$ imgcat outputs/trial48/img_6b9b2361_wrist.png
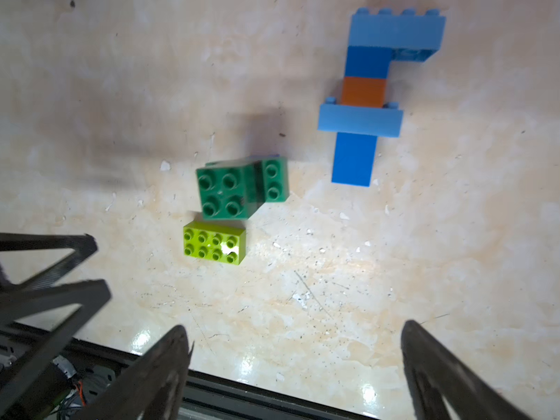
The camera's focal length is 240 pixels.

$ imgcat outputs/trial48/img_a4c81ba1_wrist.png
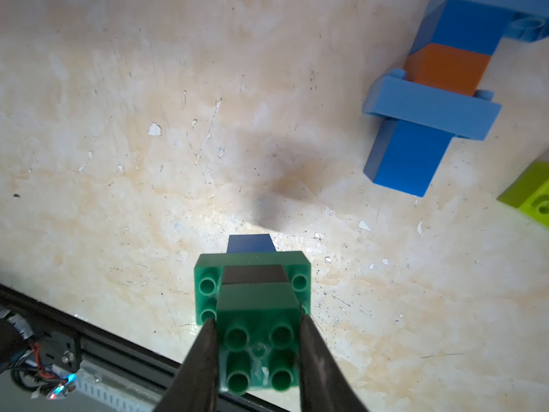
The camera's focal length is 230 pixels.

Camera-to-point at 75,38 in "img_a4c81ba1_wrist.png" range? 18.5 centimetres.
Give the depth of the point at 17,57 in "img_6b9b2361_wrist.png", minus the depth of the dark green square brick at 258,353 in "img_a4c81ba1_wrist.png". 18.9 centimetres.
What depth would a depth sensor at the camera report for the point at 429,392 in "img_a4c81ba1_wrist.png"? 24.1 centimetres.
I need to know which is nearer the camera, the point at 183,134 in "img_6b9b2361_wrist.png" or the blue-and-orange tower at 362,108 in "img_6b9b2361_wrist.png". The blue-and-orange tower at 362,108 in "img_6b9b2361_wrist.png".
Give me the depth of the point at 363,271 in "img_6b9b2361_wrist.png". 24.2 centimetres.
